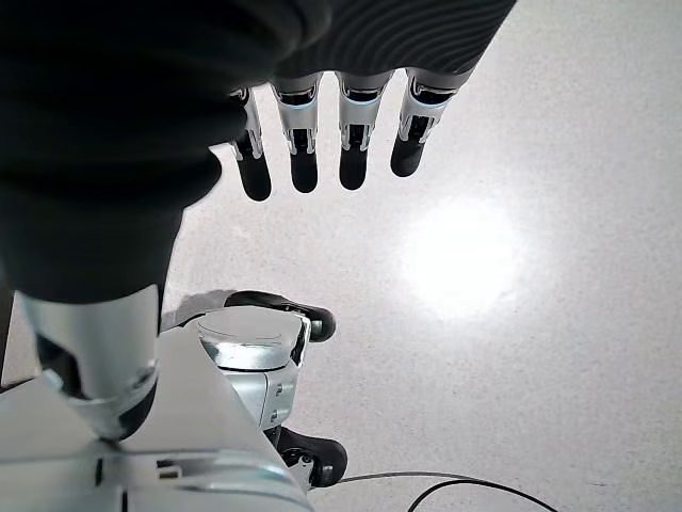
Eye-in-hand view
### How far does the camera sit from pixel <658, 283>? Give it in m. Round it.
0.60 m

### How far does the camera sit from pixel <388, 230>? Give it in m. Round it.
0.62 m

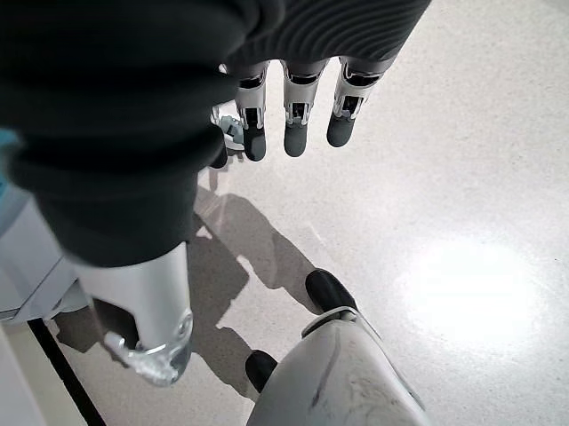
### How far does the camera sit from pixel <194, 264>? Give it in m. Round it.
0.66 m

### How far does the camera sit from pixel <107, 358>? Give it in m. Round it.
0.73 m

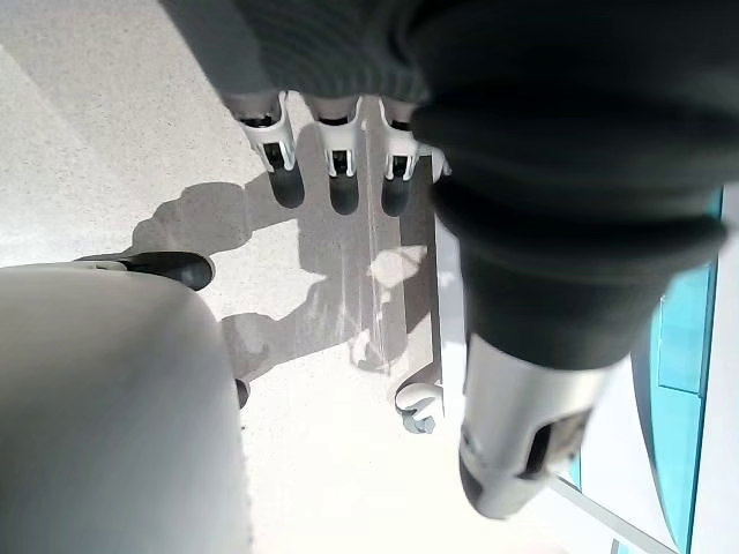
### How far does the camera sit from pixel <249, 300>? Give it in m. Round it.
0.65 m

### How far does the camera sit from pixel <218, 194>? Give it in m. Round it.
0.60 m

